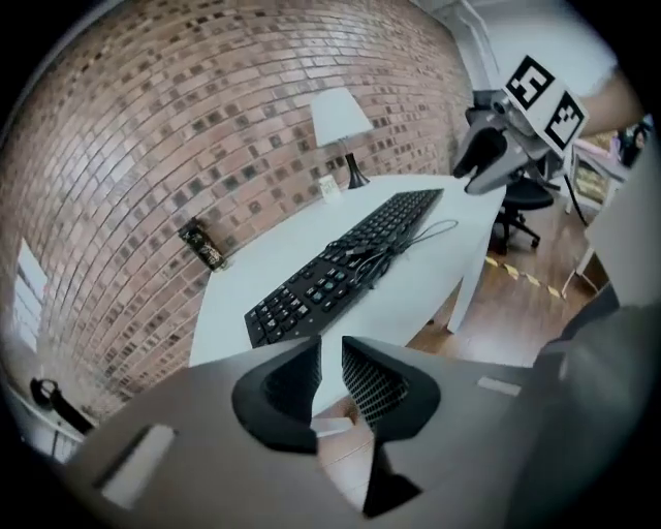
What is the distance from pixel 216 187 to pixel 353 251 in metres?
0.55

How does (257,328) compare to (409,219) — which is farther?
(409,219)

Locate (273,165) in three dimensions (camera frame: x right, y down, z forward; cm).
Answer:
(-21.4, -36.5, 51.9)

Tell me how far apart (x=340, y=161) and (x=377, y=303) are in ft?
2.24

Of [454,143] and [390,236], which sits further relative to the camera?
[454,143]

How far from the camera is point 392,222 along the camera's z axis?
9.68 inches

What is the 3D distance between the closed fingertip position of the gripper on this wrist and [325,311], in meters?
0.05

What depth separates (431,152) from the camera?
905 millimetres

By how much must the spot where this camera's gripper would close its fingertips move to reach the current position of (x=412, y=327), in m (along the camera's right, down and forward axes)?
(0.079, 0.015, 0.035)

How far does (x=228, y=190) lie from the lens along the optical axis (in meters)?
0.48

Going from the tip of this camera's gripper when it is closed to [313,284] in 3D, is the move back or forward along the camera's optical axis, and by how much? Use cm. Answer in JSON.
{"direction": "forward", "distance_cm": 10.0}

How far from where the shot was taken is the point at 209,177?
0.42 m

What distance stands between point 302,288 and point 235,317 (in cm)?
16.3

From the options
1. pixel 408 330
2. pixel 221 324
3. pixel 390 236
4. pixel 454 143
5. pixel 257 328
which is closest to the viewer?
pixel 408 330

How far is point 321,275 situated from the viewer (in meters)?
0.22

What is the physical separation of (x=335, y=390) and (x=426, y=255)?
0.676ft

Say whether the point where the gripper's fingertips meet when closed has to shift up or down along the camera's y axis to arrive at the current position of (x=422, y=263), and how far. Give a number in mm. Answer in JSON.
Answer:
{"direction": "up", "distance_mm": 50}

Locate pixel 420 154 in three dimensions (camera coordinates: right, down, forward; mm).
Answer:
(630, -742, 861)

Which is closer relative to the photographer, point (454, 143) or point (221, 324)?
point (221, 324)

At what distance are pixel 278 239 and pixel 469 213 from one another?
0.50m

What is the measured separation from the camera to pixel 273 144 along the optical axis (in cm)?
48.5

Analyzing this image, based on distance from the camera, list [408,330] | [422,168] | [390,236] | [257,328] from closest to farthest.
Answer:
1. [408,330]
2. [257,328]
3. [390,236]
4. [422,168]

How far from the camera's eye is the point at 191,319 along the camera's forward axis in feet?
1.82

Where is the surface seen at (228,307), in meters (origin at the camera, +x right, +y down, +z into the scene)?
(-0.218, 0.099, 0.297)

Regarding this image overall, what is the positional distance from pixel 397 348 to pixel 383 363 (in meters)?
0.02

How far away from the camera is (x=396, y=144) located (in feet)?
2.42

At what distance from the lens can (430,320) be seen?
0.478 ft
